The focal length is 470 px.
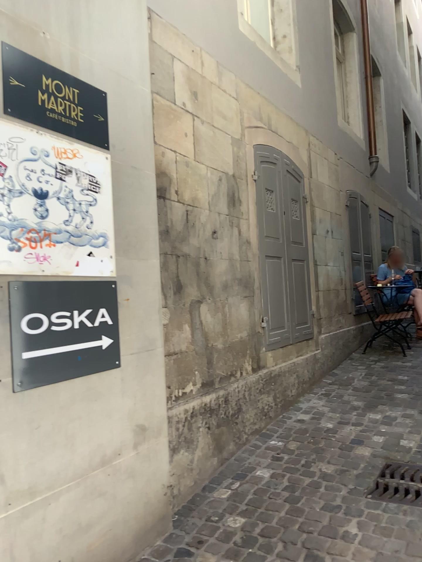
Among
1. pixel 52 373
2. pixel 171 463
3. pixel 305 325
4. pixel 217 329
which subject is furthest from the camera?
pixel 305 325

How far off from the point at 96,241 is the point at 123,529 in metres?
1.30

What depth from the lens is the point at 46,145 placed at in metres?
1.86

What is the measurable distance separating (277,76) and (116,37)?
250cm

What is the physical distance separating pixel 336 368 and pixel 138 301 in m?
3.26

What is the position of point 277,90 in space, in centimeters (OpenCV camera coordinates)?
(61, -177, 437)

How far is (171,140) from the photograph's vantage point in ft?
9.25

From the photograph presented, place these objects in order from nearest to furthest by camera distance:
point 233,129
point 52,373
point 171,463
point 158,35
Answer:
1. point 52,373
2. point 171,463
3. point 158,35
4. point 233,129

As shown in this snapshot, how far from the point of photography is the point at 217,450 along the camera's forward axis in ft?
9.85

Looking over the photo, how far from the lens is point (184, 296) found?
9.32 feet

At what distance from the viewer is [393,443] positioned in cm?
314

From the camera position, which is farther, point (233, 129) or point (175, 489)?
point (233, 129)

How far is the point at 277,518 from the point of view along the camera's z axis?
2.38m

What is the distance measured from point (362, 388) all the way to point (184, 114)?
2883mm

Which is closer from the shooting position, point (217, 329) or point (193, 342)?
point (193, 342)

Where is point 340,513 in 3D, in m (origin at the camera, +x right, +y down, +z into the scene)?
(0.66, 1.20, 2.38)

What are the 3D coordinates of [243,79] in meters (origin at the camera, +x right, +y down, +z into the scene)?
(0.26, -1.61, 3.75)

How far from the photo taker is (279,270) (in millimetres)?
4055

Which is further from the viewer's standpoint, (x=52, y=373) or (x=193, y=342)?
(x=193, y=342)

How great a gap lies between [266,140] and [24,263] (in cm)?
280

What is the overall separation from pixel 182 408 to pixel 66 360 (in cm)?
101

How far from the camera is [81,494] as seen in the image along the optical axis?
1.91m

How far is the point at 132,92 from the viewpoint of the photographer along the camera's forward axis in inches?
93.4
